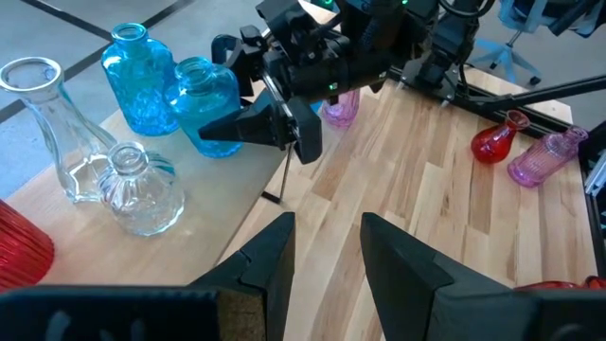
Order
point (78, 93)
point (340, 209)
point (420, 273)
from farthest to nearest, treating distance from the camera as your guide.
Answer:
point (78, 93), point (340, 209), point (420, 273)

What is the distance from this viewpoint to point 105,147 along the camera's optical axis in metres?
0.264

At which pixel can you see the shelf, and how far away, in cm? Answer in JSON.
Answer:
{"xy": [204, 205], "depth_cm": 30.4}

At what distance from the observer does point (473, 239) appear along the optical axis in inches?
19.86

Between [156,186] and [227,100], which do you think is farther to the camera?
[227,100]

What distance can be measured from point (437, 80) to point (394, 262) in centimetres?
70.5

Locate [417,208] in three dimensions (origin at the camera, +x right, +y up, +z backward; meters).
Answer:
(0.191, -0.061, -0.521)

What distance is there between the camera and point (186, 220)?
11.52 inches

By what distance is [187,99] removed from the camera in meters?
0.274

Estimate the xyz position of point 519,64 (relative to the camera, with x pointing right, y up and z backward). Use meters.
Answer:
(1.678, 0.846, -2.375)

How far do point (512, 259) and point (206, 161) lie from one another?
1.632ft

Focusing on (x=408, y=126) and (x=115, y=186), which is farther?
(x=408, y=126)

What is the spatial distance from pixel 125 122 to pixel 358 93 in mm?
388

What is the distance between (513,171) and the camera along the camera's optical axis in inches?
23.43

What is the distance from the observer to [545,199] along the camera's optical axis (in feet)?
1.901

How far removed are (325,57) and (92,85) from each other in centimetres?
185.4

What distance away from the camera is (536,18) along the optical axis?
1902 mm

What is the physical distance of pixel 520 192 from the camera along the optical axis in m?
0.579
